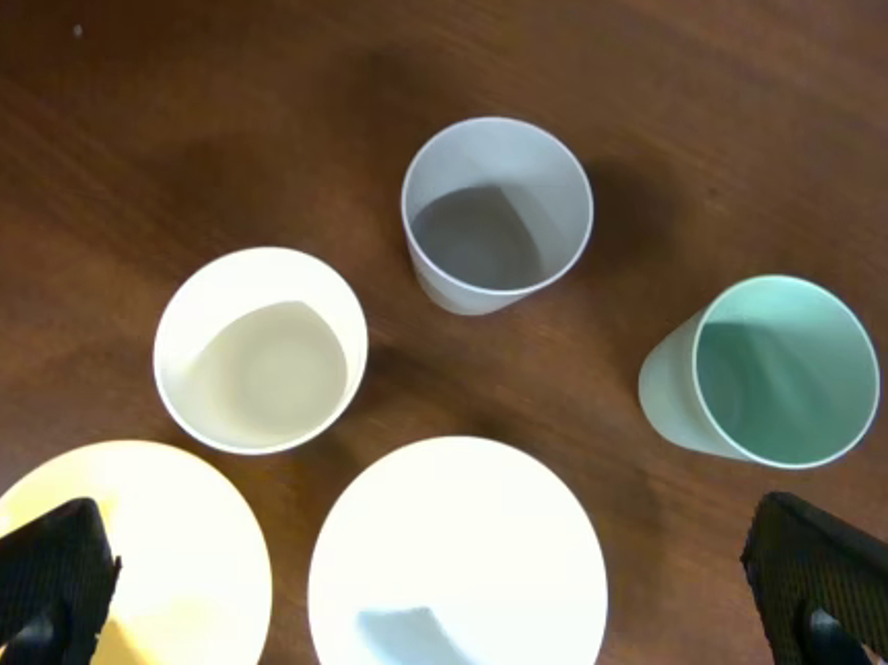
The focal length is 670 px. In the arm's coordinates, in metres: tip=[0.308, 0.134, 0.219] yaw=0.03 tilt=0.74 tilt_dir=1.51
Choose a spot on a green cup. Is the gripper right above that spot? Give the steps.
Green cup: at (761, 375)
Where the gripper would land: (394, 503)
Error right in the image ≈ 0.179 m
Error up in the image ≈ 0.062 m
Image right, in the arm's axes = (cos(yaw), sin(yaw)) = (cos(0.03), sin(0.03)) = (1.000, 0.030)
Image up, in the arm's axes = (-sin(yaw), cos(yaw)) = (-0.030, 1.000)
Move = error right × image right + error up × image up = 0.179 × (1.000, 0.030) + 0.062 × (-0.030, 1.000) = (0.177, 0.067) m
Target = tip + move = (0.308, 0.134) + (0.177, 0.067) = (0.485, 0.201) m
Distance to move = √(0.177² + 0.067²) = 0.189 m
Lined up (within 0.02 m)? 0.189 ≥ 0.02, so no
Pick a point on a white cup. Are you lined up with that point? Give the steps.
White cup: at (497, 188)
Where the gripper would land: (394, 503)
Error right in the image ≈ 0.045 m
Error up in the image ≈ 0.147 m
Image right, in the arm's axes = (cos(yaw), sin(yaw)) = (cos(0.03), sin(0.03)) = (1.000, 0.030)
Image up, in the arm's axes = (-sin(yaw), cos(yaw)) = (-0.030, 1.000)
Move = error right × image right + error up × image up = 0.045 × (1.000, 0.030) + 0.147 × (-0.030, 1.000) = (0.041, 0.148) m
Target = tip + move = (0.308, 0.134) + (0.041, 0.148) = (0.349, 0.282) m
Distance to move = √(0.041² + 0.148²) = 0.154 m
Lined up (within 0.02 m)? 0.154 ≥ 0.02, so no
